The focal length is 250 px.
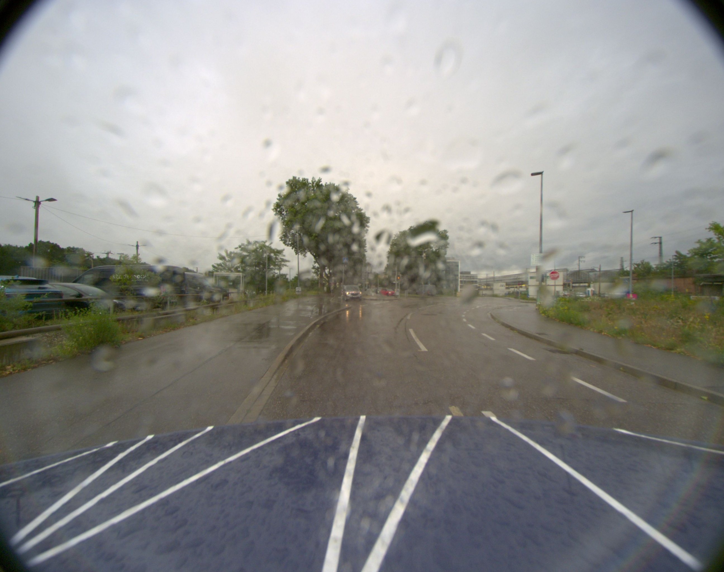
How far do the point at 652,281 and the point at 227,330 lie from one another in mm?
72000

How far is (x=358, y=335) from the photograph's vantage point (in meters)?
8.26

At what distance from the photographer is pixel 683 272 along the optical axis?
44.3m

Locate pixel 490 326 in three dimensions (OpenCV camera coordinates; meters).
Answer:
(5.32, 1.56, 10.68)

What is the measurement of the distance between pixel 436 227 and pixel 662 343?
73.8 m

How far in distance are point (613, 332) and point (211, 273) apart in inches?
1120

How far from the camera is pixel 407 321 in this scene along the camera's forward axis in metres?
11.4

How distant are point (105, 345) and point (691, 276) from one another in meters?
71.3

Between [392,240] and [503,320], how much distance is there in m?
61.1

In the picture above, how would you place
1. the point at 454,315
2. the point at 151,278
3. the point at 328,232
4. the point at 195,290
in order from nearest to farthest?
1. the point at 151,278
2. the point at 454,315
3. the point at 195,290
4. the point at 328,232

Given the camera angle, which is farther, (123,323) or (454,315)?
(454,315)

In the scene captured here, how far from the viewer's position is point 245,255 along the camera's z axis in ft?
88.9

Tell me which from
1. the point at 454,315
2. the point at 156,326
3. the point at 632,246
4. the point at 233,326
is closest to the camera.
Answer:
the point at 156,326

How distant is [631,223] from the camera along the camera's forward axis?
22.7m

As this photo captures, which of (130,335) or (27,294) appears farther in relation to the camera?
(27,294)

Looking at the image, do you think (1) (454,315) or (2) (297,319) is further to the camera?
(1) (454,315)

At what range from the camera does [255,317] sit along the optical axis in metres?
12.1

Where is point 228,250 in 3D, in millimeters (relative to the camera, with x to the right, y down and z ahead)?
(-13338, -3771, 25163)

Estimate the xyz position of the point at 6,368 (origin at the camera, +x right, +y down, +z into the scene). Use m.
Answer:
(-5.90, 1.31, 4.21)

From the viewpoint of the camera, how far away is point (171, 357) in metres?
5.43

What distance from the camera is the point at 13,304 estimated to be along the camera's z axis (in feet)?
20.0

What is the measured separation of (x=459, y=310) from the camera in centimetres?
1749

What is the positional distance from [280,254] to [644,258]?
305ft
